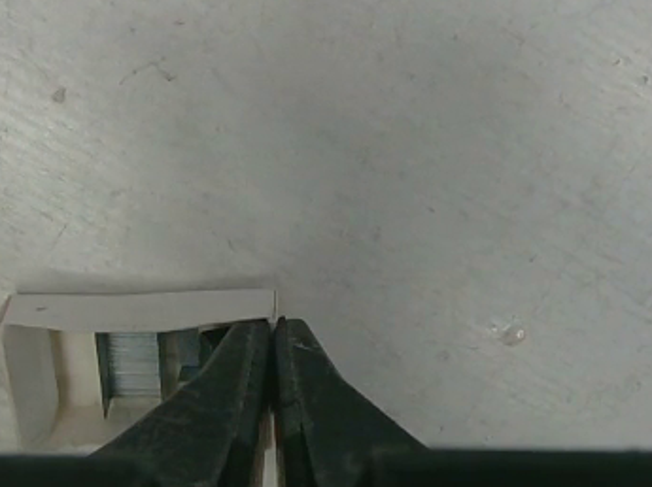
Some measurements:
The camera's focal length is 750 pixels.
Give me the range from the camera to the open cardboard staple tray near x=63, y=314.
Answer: approximately 14.2cm
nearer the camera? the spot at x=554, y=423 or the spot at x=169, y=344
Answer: the spot at x=169, y=344
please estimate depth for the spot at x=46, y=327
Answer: approximately 14.0cm
